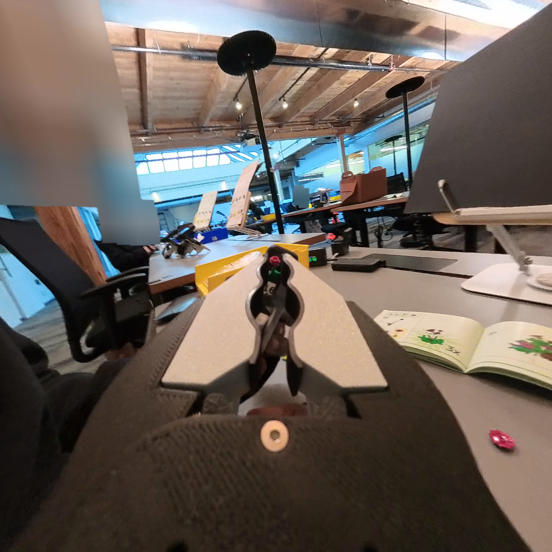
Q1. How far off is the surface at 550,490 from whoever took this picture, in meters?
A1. Estimated at 0.154 meters.

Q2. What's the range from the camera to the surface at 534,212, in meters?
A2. That's 0.302 meters.

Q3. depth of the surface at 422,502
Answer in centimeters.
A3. The depth is 4.1 centimeters.

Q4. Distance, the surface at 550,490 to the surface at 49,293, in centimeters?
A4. Around 697.0 centimeters.

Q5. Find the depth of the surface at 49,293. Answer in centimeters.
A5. The depth is 496.3 centimeters.

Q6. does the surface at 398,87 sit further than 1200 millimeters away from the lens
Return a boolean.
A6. true

